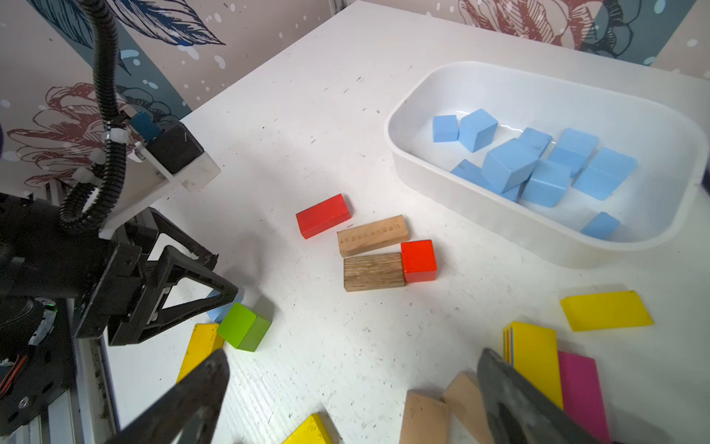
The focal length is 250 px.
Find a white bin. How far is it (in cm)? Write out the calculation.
Position in the image: (637, 127)
Opposite edges: (522, 246), (560, 80)
Size in pixels = √((560 - 522)² + (246 - 80)²) = 170 px
Actual size ≈ 17.0 cm
Depth = focal length × actual size / size in pixels = 250 × 17.0 / 170 = 25.0 cm
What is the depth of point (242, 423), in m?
0.217
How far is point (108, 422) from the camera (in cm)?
25.1
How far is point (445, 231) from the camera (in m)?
0.269
